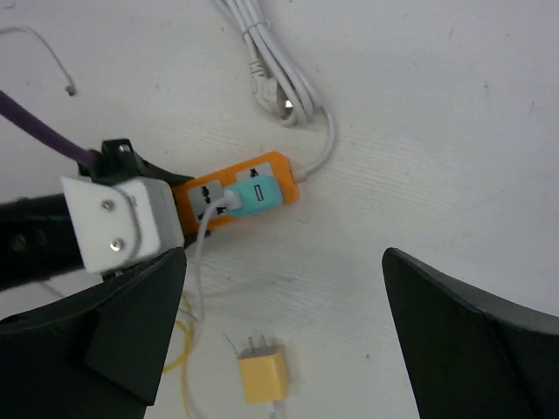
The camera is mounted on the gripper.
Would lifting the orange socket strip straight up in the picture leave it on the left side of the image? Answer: yes
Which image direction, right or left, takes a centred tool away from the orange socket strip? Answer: right
